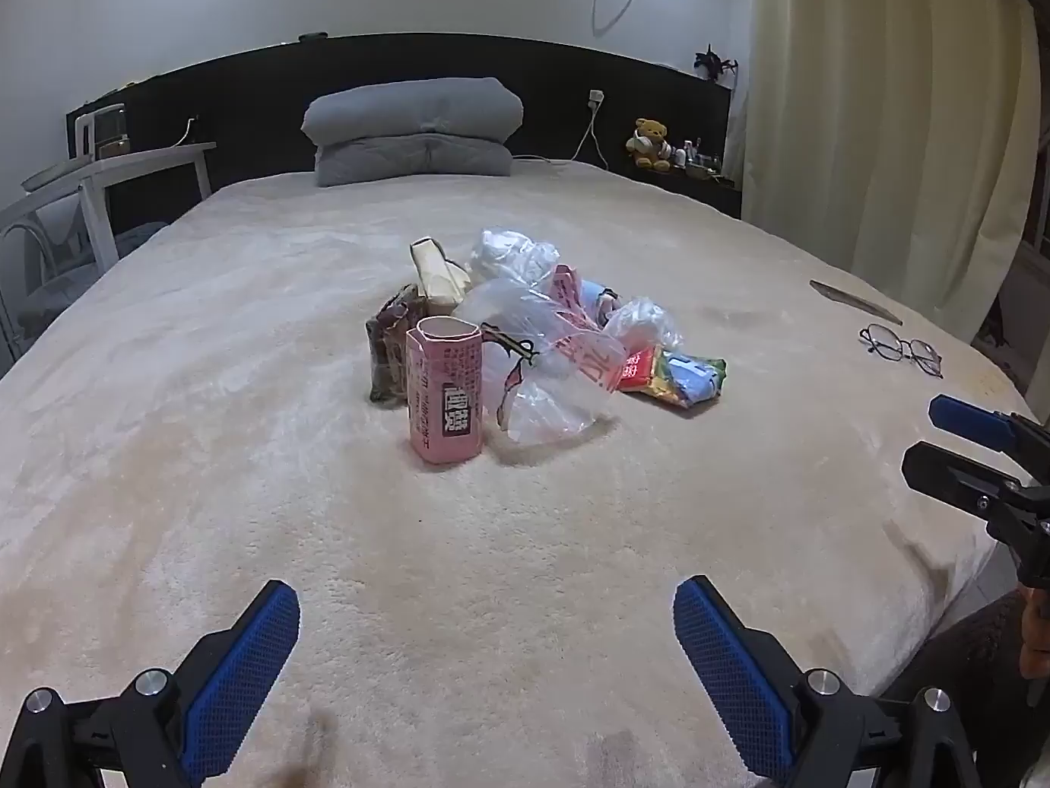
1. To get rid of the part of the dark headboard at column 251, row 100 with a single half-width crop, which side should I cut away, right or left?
Left.
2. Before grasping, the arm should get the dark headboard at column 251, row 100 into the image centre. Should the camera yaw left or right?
Left.
